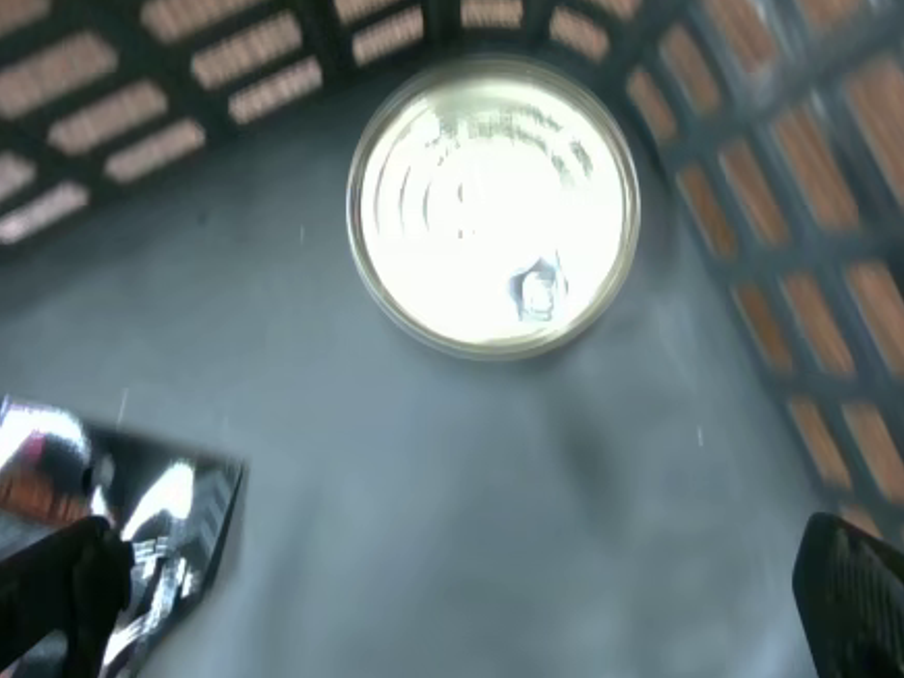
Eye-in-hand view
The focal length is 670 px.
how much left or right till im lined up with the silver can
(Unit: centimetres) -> 1.0 cm to the right or so.
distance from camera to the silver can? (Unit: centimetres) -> Roughly 19.8 cm.
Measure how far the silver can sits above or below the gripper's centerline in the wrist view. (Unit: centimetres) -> That's 1.8 cm up, gripper frame.
